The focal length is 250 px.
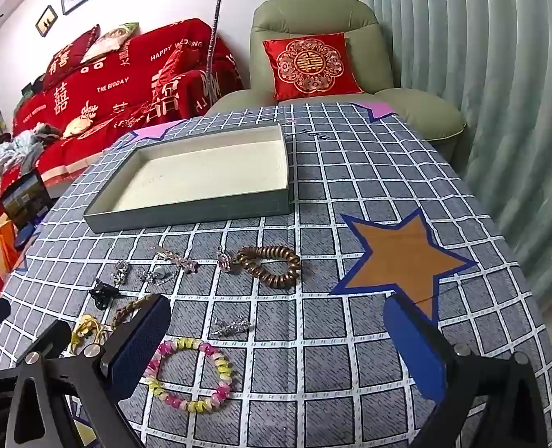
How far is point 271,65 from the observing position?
104.9 cm

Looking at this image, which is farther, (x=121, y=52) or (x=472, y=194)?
(x=121, y=52)

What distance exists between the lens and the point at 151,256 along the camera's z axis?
0.259 meters

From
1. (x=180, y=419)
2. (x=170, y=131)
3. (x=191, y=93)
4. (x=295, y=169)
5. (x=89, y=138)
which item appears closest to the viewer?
(x=180, y=419)

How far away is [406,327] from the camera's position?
80mm

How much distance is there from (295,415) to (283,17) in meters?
1.522

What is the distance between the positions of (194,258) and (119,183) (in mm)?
243

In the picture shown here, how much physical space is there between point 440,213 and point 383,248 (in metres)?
0.107

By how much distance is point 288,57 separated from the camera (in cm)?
98.6

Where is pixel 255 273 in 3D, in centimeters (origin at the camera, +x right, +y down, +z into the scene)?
(-1.8, 4.3, 21.8)

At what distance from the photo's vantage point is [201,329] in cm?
19.3

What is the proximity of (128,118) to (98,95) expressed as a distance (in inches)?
29.27

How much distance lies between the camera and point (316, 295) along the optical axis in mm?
206

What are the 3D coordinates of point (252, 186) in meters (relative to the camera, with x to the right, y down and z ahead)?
(-0.032, -0.049, 0.332)

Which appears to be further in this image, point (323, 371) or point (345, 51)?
point (345, 51)

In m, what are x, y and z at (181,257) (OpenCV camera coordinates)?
(-0.099, 0.035, 0.250)

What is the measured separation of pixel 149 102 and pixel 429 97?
143.8 centimetres

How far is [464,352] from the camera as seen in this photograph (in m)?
0.056

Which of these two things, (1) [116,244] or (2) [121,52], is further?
(2) [121,52]

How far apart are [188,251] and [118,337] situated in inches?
7.78

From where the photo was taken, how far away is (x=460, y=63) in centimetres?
62.4

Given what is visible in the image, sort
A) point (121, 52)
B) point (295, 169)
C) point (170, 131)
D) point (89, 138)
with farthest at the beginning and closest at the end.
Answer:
point (121, 52)
point (89, 138)
point (170, 131)
point (295, 169)

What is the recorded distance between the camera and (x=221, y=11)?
1256mm
